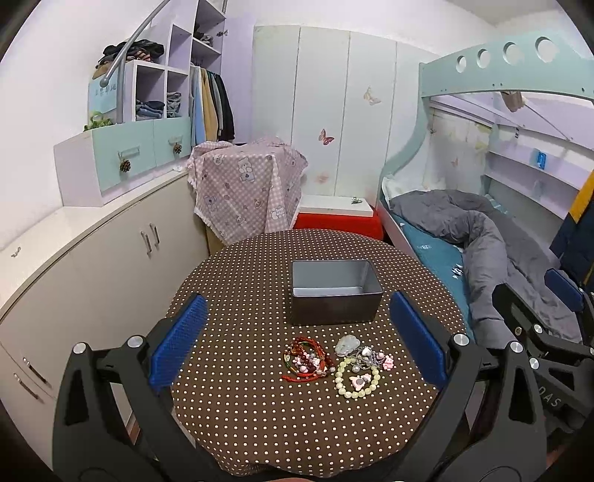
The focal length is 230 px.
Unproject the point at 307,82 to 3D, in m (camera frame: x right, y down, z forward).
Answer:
(0.071, -1.125, 1.497)

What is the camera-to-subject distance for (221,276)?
0.426 m

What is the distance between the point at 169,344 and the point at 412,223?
58.72 inches

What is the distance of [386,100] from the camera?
150.3 cm

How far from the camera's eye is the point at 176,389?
207mm

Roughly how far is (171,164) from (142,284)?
0.635 meters

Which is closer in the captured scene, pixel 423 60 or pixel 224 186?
pixel 224 186

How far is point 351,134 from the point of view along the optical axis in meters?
1.657

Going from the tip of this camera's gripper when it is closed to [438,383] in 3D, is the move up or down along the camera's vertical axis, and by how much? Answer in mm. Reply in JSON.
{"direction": "down", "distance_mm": 17}

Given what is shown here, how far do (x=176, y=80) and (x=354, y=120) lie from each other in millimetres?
1307

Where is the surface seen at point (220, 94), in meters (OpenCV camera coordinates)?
(-0.531, -0.923, 1.312)

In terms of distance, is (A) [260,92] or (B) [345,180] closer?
(A) [260,92]

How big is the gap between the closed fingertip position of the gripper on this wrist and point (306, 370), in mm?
192

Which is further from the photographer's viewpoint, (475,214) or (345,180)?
(345,180)

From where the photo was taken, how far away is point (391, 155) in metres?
1.700

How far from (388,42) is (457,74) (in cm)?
73.1

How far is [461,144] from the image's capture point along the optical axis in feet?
5.100

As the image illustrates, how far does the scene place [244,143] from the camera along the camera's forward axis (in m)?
1.663

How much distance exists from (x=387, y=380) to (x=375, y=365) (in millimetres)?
29

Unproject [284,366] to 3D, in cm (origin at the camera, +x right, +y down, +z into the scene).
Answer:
(-1.7, 17.9, 26.1)

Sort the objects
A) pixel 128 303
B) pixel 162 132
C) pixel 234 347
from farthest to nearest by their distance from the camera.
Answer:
pixel 162 132
pixel 128 303
pixel 234 347

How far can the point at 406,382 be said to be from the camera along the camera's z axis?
22.8 cm

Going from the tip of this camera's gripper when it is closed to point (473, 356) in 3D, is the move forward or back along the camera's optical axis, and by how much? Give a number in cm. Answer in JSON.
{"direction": "back", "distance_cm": 8.0}

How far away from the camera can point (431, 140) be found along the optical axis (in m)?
1.591

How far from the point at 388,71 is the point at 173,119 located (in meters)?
1.573

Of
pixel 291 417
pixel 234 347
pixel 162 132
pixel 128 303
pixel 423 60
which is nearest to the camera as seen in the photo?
pixel 291 417

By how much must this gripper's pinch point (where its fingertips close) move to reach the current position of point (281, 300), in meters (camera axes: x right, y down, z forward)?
(-0.028, 0.086, 0.248)
